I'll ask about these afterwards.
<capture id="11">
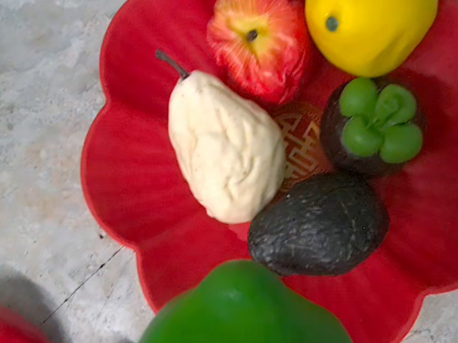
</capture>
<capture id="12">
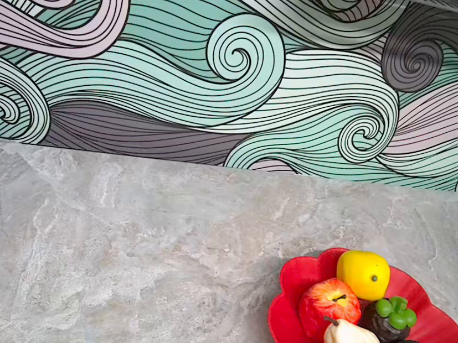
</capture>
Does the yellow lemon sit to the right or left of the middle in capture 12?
right
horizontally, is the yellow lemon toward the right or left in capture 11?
right
